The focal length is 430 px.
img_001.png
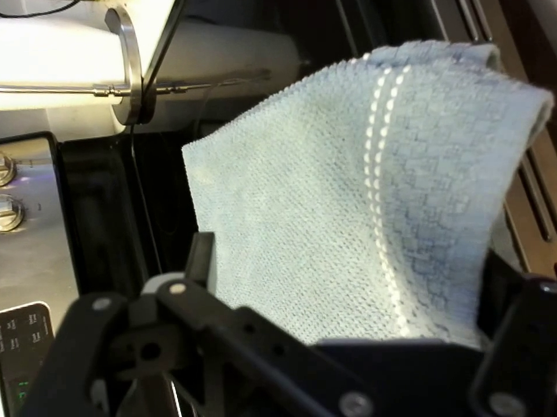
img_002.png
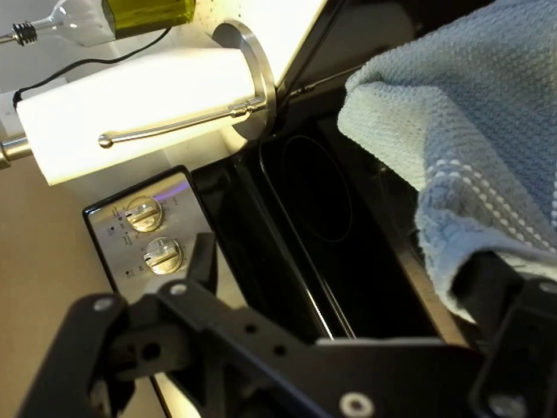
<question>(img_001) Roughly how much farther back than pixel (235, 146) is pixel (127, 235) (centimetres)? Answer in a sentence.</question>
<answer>Subtracting the depth of pixel (235, 146) from that of pixel (127, 235) gives 35.4 cm.</answer>
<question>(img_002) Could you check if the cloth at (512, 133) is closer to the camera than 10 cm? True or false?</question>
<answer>false</answer>
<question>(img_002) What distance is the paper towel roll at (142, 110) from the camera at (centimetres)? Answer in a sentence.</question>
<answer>The scene depth at the paper towel roll at (142, 110) is 50.4 cm.</answer>
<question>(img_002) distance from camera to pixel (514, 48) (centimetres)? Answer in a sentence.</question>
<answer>The depth of pixel (514, 48) is 26.5 cm.</answer>
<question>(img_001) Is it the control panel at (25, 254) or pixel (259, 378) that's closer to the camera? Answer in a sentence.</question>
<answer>Of the two, the control panel at (25, 254) and pixel (259, 378), the one nearest the camera is pixel (259, 378).</answer>
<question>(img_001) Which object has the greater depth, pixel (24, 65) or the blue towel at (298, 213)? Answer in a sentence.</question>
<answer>Of pixel (24, 65) and the blue towel at (298, 213), the one with the larger depth is pixel (24, 65).</answer>
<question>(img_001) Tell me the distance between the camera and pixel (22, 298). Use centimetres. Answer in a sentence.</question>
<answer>The estimated depth of pixel (22, 298) from the camera is 56.9 cm.</answer>
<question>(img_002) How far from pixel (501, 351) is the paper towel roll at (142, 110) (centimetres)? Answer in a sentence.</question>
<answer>The direct distance between the paper towel roll at (142, 110) and pixel (501, 351) works out to 48.8 cm.</answer>
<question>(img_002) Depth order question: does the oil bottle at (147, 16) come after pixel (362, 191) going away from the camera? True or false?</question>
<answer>true</answer>
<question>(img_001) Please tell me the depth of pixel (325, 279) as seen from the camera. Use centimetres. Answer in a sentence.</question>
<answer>Seen from the camera, pixel (325, 279) lies at a depth of 27.1 cm.</answer>
